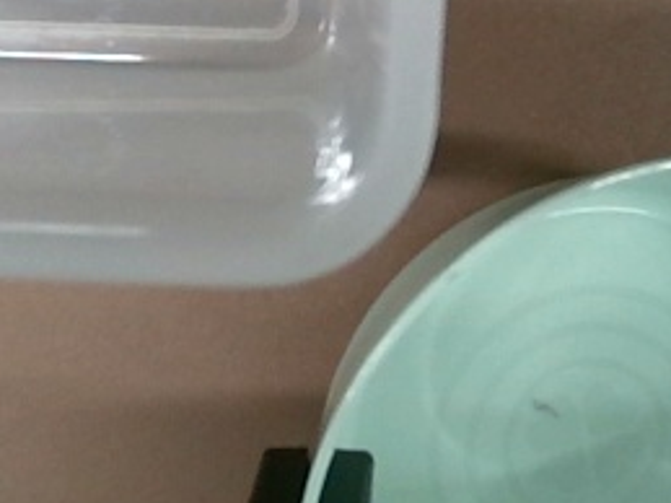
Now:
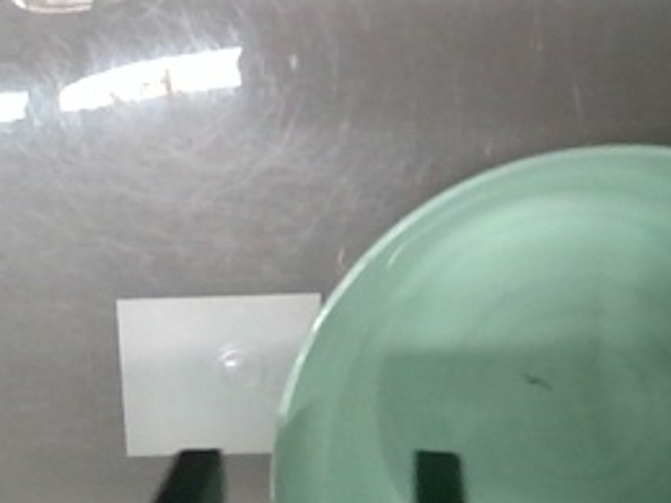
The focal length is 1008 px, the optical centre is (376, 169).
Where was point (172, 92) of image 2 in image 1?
out of view
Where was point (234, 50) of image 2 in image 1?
out of view
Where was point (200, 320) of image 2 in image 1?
out of view
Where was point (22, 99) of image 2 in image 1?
out of view
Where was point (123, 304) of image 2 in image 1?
out of view
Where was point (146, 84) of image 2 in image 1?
out of view
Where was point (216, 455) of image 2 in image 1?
on the gripper
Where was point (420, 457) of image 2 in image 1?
on the gripper
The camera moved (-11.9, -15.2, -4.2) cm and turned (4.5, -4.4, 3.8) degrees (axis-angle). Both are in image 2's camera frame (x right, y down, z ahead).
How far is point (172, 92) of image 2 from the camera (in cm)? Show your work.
Same point in image 1: out of view, so can't triangulate
Depth ≈ 21.5 cm
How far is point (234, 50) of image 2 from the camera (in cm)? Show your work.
Same point in image 1: out of view, so can't triangulate
Depth ≈ 21.4 cm
